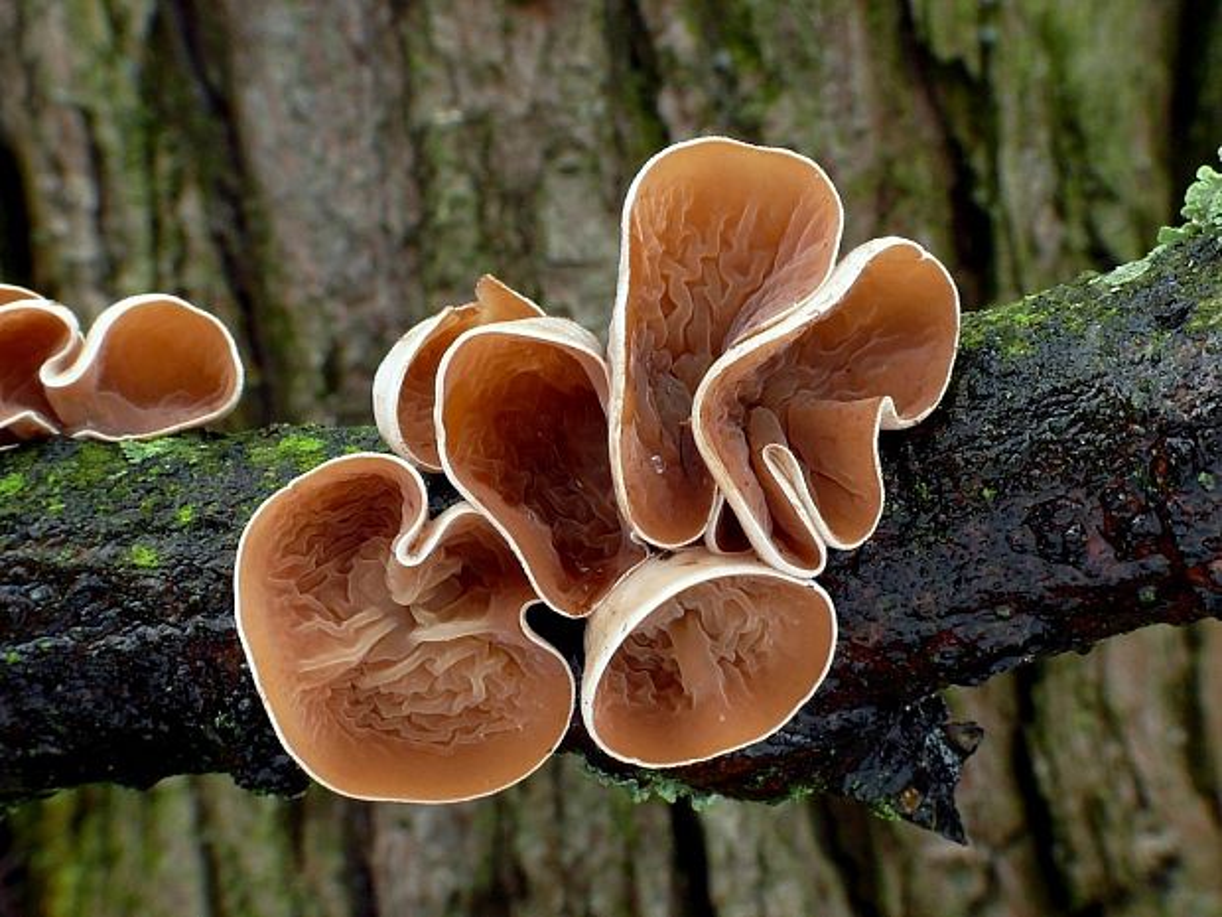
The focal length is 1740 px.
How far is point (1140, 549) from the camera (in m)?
0.061
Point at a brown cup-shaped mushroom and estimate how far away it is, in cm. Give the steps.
Pixel: (700, 304)
Opposite edges: (633, 529), (755, 146)
Size in the image = sqrt((755 - 633)**2 + (529 - 146)**2) = 402 px
True size ~ 1.4 cm
Distance from the camera = focal length * true size / size in the image = 1740 * 1.4 / 402 = 6.1 cm
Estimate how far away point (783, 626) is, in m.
0.062
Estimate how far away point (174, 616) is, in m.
0.066
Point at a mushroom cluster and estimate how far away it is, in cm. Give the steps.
Pixel: (602, 499)
Opposite edges: (294, 754), (915, 245)
Size in the image = sqrt((915 - 294)**2 + (754 - 245)**2) = 803 px
True size ~ 2.9 cm
Distance from the camera = focal length * true size / size in the image = 1740 * 2.9 / 803 = 6.3 cm
